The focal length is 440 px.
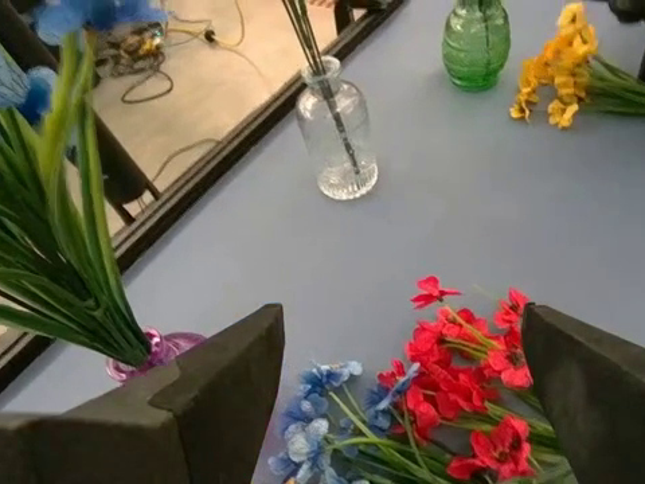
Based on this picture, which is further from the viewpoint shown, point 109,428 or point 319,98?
point 319,98

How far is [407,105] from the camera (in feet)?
1.66

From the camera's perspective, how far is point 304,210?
0.44 m

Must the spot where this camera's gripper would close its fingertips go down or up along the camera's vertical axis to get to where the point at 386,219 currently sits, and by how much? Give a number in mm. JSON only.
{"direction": "up", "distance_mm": 41}

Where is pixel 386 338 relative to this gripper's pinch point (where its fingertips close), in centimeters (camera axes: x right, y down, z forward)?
(3.0, 5.5, 23.1)

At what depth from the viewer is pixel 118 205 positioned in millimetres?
1512

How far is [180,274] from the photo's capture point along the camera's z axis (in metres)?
0.43

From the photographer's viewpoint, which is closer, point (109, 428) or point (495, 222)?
point (109, 428)

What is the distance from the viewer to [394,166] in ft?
1.48

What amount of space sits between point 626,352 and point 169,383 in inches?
3.02

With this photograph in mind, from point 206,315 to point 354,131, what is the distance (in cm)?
20.8

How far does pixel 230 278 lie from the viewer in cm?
41.2

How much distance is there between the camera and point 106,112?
2384 mm

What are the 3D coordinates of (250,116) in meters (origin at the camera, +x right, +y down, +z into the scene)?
(-0.085, -0.150, 0.533)

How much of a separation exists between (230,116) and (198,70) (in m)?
0.53

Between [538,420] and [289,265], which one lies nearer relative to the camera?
[538,420]

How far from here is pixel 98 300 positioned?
0.634 feet

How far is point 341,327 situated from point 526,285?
0.499ft

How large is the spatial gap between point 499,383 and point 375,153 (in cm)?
27.1

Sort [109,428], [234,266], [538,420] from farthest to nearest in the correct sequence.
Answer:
[234,266]
[538,420]
[109,428]

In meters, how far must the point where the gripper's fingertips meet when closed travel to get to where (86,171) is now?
0.14

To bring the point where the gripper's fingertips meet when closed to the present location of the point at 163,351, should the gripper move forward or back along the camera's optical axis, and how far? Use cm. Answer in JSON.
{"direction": "forward", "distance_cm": 13.1}

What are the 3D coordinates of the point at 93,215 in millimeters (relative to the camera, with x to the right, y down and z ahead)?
(-91, -10, 184)

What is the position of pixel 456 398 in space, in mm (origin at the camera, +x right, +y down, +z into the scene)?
(81, 95, 256)

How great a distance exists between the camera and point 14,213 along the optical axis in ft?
0.51

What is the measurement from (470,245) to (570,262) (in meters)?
0.08

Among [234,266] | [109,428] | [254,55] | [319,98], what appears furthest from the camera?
[254,55]
